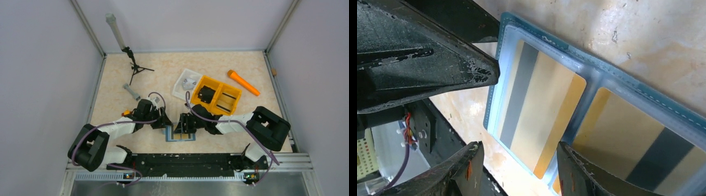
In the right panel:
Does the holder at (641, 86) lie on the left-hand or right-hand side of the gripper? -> Right.
